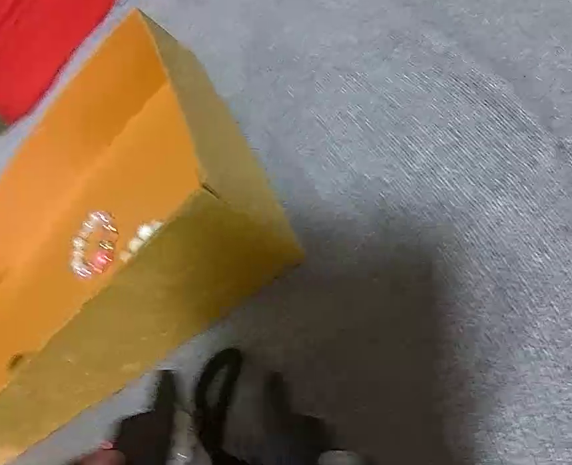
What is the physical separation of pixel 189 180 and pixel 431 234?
135 millimetres

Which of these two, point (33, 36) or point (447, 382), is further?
point (33, 36)

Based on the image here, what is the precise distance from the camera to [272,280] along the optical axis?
0.167 metres

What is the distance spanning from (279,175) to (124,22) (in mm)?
163

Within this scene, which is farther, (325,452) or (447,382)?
(447,382)

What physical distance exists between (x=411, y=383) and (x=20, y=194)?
0.327m

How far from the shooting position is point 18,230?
1.044 feet

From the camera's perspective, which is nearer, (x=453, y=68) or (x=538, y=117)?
(x=538, y=117)

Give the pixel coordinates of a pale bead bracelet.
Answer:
[95,246]

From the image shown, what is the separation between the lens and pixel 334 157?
17.5 centimetres

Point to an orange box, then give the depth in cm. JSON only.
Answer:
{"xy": [156, 310], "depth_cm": 14.9}

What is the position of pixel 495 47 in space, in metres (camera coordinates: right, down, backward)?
(0.095, -0.082, -0.151)

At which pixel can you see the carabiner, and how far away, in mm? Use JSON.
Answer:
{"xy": [210, 434], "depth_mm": 152}

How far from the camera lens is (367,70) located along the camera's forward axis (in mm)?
182

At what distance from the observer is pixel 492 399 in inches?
4.29

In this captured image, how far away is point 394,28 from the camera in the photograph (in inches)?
7.20

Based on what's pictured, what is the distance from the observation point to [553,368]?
4.05 inches

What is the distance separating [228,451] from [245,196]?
10.1 centimetres

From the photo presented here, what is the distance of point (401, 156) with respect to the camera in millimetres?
157

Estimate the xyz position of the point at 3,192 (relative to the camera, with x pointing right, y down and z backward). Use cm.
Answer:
(-23.5, -4.0, -28.4)
